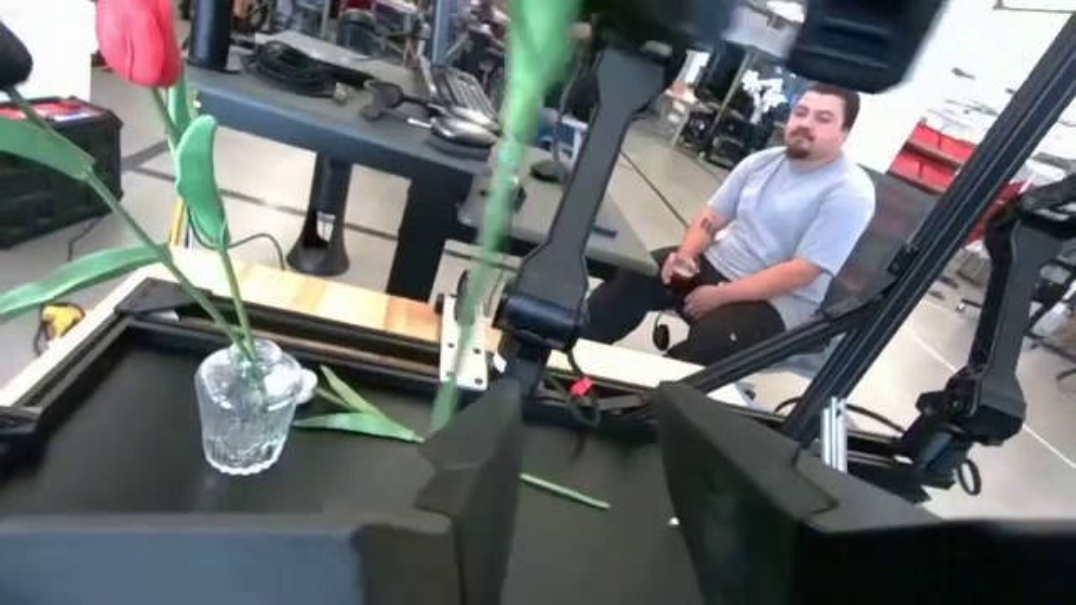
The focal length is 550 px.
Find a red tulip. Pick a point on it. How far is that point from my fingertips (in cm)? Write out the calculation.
Where the fingertips would meet: at (593, 402), depth ≈ 11.0 cm
Red tulip: at (137, 31), depth ≈ 21.4 cm
Forward = object depth - fingertip depth = 21.4 - 11.0 = 10.4 cm
Right of the fingertips ≈ -17.1 cm
Down from the fingertips ≈ -12.9 cm
Straight-line distance = √(forward² + right² + down²) = √(10.4² + (-17.1)² + (-12.9)²) = 23.8 cm
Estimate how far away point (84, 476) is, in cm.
36.6
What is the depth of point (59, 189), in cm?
179.0
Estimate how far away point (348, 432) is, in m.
0.477
